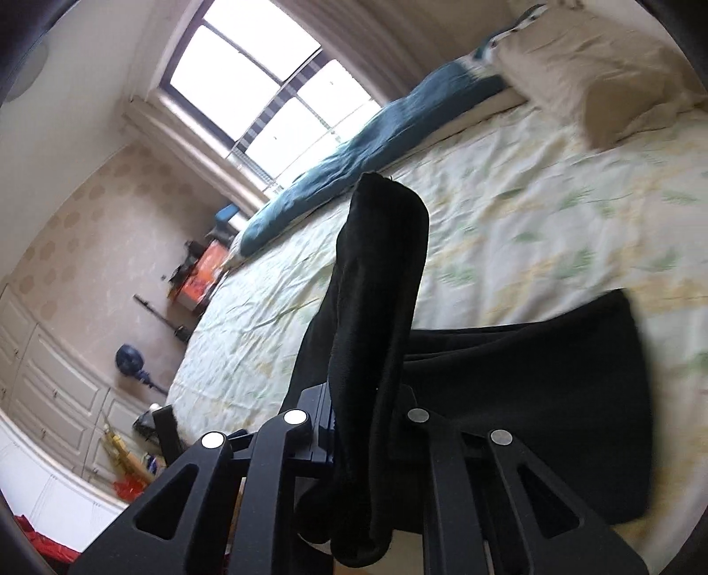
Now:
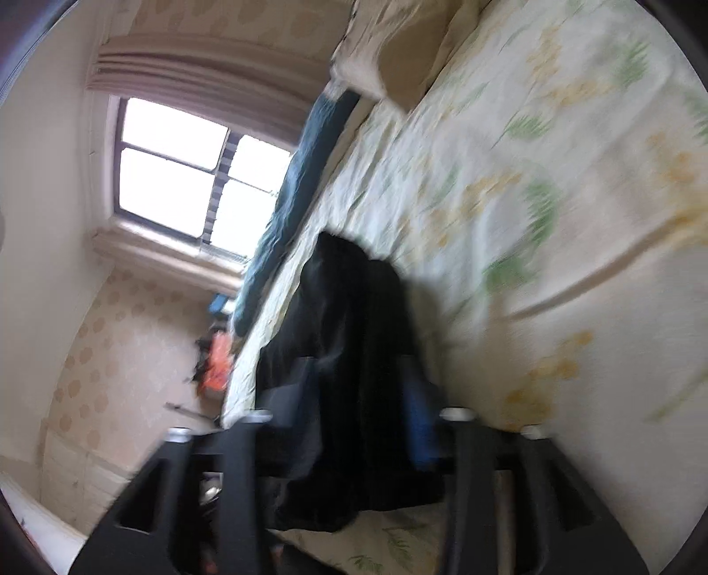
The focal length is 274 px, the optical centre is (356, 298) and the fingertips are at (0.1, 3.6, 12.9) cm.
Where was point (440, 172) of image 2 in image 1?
[658, 243]
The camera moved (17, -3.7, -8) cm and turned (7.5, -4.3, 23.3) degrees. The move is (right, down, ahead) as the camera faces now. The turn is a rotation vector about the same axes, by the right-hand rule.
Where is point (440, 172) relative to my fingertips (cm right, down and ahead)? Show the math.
Same point in image 1: (658, 243)
Lens distortion: too large to triangulate
Depth: about 19.3 cm
Right of the camera: about 6.6 cm
Down from the camera: about -10.0 cm
From the fingertips = (right, down, depth) - fingertips = (6.6, -10.0, 19.3) - (0.1, 3.6, 12.9) = (6.5, -13.6, 6.4) cm
Between the fingers? no
